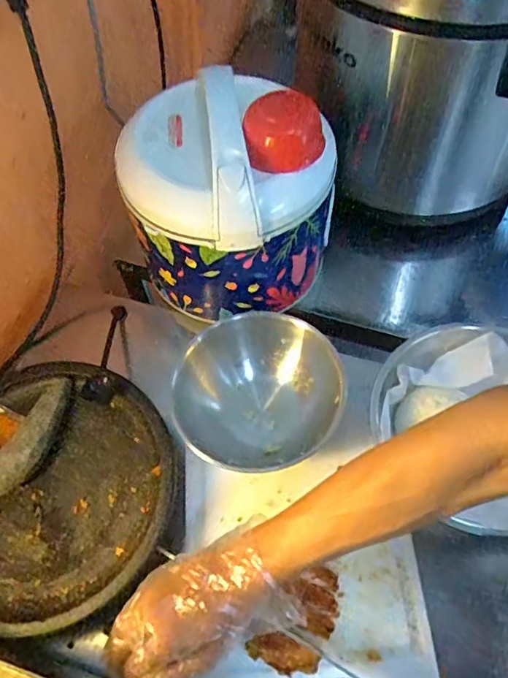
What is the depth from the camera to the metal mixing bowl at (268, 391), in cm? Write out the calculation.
Opposite edges: (171, 391), (345, 391)
Real size parallel to the image plane ≈ 20.1 cm
Size in the image = 345 − 171 = 174 px
Focal length ≈ 520 px
Distance from the camera = focal length × real size / size in the image = 520 × 20.1 / 174 = 60.1 cm
